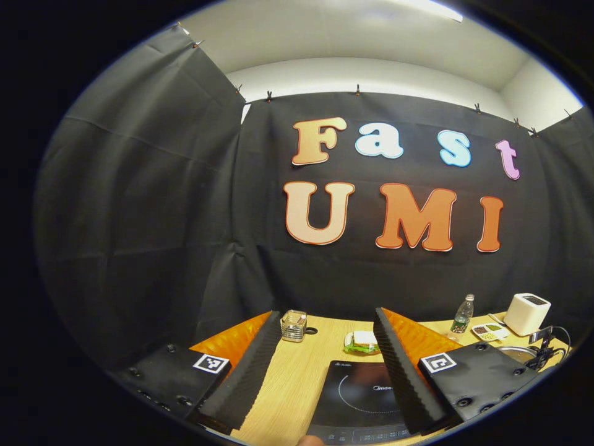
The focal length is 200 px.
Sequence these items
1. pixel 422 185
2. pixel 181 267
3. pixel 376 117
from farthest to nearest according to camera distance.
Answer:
pixel 376 117 > pixel 422 185 > pixel 181 267

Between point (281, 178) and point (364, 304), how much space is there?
767 millimetres

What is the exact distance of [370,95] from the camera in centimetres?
82.2

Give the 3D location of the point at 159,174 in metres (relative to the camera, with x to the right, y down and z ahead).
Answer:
(-0.464, -0.178, 0.524)

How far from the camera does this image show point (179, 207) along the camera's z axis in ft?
2.050

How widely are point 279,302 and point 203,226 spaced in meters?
0.552

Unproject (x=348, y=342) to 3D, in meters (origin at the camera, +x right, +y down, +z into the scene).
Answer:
(0.152, 0.446, 0.522)

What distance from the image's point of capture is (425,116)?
723 mm

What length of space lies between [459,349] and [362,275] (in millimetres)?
782

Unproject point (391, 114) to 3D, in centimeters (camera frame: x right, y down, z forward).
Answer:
(45.4, -63.2, 78.1)

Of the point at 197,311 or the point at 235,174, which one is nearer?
the point at 197,311

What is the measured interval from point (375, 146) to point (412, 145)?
0.602ft

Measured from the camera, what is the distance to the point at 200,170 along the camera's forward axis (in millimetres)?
711

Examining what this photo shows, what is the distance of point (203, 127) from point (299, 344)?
0.991 metres

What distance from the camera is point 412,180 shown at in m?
0.739

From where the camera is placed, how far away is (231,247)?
0.899 metres

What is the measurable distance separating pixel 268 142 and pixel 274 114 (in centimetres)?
21.7

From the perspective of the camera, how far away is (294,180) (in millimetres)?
907

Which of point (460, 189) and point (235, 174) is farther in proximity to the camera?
point (235, 174)

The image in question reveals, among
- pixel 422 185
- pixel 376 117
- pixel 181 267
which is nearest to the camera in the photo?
pixel 181 267

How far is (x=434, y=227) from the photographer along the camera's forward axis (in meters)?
0.699

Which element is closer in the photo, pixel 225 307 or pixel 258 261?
pixel 225 307

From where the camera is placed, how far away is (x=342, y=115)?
0.857 meters
